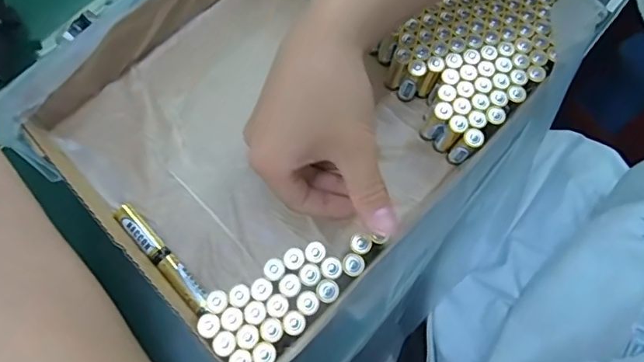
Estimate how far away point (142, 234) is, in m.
0.34
